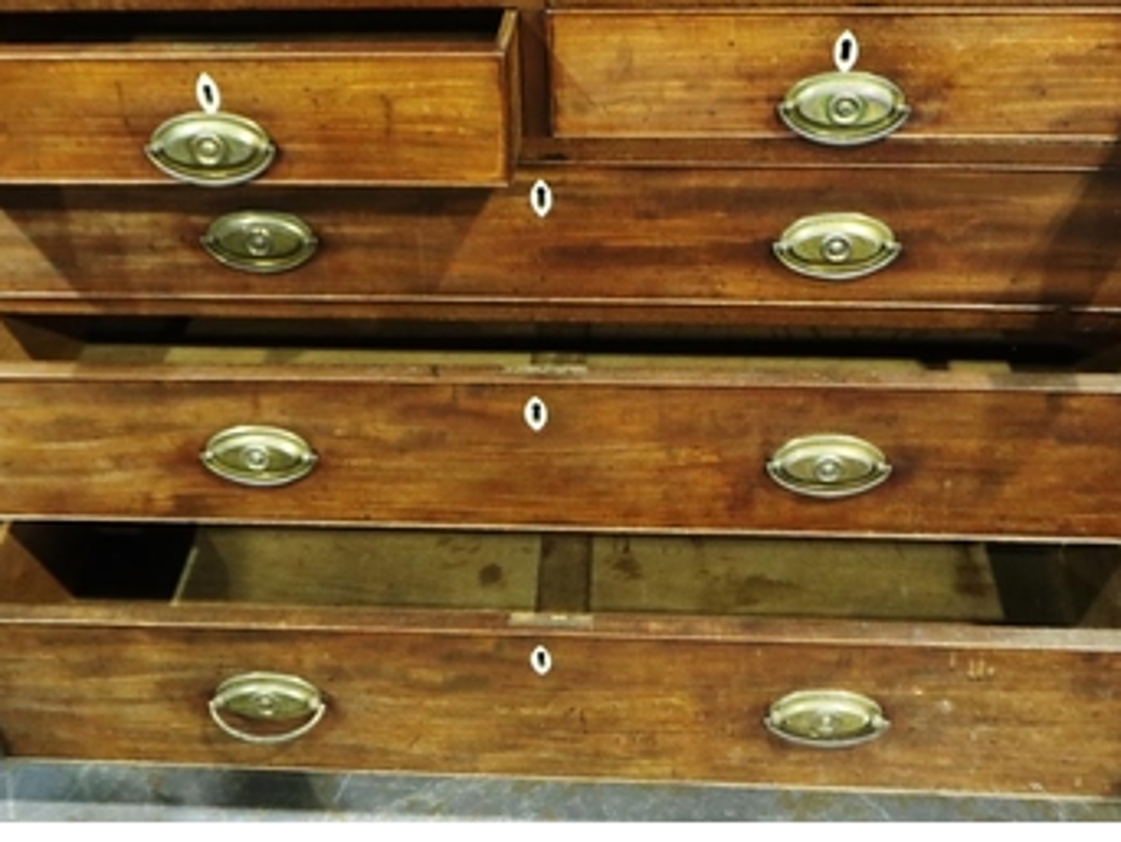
<question>What's the physical length of the brass hardware seen at (211,149)?</question>
<answer>0.09 m</answer>
<question>How far is the brass hardware seen at (211,149) from where the picture was taken?</question>
<answer>1.70 m</answer>
